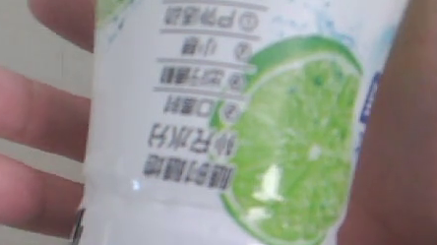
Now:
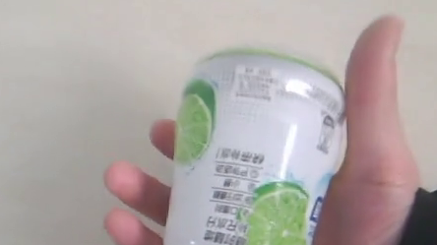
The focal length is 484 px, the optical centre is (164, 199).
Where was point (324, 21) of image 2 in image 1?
out of view
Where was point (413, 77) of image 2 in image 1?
out of view
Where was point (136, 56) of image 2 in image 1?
out of view
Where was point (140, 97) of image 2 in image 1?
out of view
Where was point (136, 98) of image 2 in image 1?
out of view
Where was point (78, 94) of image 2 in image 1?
out of view
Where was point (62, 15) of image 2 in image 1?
out of view
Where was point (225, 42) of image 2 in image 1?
out of view
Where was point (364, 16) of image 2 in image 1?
out of view
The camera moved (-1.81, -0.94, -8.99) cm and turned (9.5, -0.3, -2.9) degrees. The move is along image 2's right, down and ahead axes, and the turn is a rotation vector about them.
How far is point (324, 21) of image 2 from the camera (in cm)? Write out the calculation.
Same point in image 1: out of view, so can't triangulate
Depth: about 30.3 cm
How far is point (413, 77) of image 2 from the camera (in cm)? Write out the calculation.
Same point in image 1: out of view, so can't triangulate
Depth: about 28.7 cm
